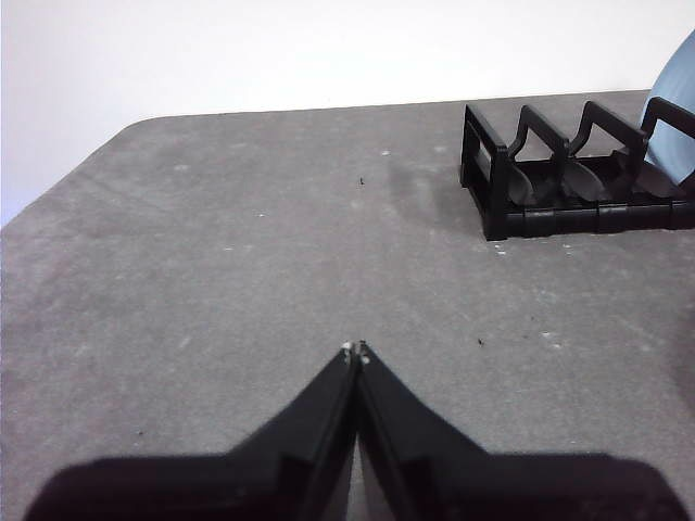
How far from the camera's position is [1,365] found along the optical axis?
1.022 ft

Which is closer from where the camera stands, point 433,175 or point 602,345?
point 602,345

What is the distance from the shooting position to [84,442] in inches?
10.21

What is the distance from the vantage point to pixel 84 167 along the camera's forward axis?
601mm

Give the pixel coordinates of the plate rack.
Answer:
(565, 179)

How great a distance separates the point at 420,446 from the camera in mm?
80

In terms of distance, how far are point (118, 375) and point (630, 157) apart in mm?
404

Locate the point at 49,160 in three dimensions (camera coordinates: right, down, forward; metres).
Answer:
(-0.487, -0.161, 0.788)

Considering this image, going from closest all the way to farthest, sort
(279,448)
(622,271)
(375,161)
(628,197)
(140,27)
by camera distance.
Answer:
(279,448), (622,271), (628,197), (375,161), (140,27)

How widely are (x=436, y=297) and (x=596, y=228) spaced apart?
15.9 centimetres

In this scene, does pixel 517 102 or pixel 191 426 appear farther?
pixel 517 102

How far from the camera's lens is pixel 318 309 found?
34.0 cm

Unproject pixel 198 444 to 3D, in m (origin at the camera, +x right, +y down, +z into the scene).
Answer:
(-0.081, 0.094, 0.254)

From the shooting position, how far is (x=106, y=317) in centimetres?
34.6

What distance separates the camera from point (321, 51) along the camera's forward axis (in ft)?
2.373

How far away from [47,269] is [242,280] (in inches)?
6.67

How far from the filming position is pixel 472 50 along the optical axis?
72.7cm

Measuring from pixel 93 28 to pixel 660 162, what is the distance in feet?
2.413
